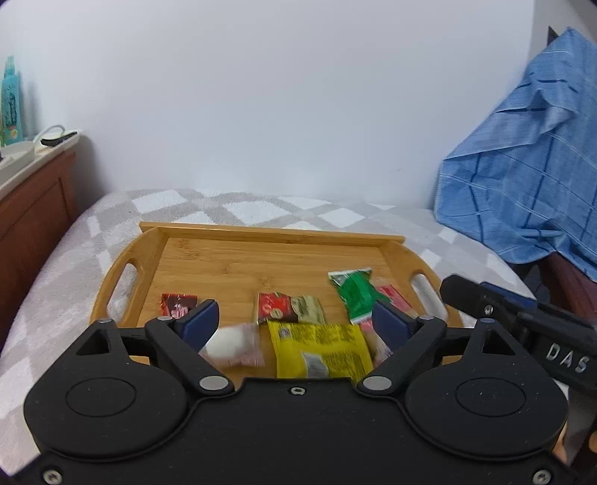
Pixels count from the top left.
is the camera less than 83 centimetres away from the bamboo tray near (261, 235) yep
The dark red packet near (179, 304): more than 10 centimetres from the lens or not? yep
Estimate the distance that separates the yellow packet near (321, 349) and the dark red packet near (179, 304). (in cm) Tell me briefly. About 13.9 centimetres, straight-line.
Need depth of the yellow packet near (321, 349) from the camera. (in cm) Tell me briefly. About 23.0 centimetres.
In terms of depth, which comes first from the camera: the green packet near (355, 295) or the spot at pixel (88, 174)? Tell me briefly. That's the green packet near (355, 295).
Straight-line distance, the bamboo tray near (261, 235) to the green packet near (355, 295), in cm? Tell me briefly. Roughly 15.1 centimetres.
